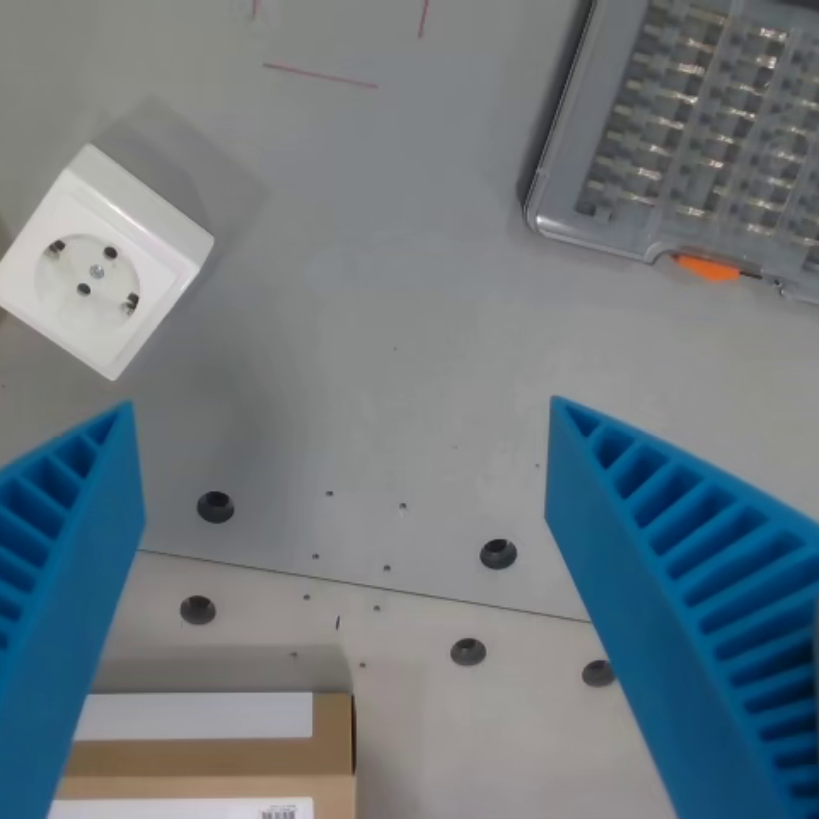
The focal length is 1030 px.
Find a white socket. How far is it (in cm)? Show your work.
Location: (104, 256)
Endpoints: (45, 336), (154, 191)
Apparent size = √((154 − 45)² + (336 − 191)²) = 181 px
True size ≈ 7.4 cm
Depth = focal length × true size / apparent size = 1030 × 7.4 / 181 = 42.1 cm
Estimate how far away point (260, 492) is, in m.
0.49
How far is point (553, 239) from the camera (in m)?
0.43
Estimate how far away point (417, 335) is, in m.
0.46
